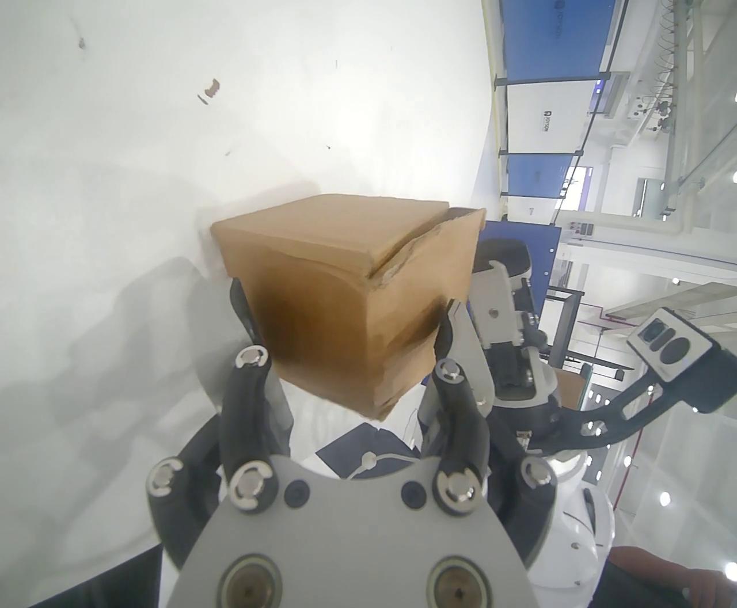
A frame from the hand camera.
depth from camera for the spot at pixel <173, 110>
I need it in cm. Around 9.5 centimetres.
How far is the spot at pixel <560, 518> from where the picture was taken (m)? Around 0.190 metres.
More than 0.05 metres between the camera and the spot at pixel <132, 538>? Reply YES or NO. YES.
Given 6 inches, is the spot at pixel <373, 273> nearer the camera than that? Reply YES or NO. YES.
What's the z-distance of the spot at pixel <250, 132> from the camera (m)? Around 0.124 metres.
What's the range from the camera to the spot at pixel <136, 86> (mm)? Around 83 millimetres.
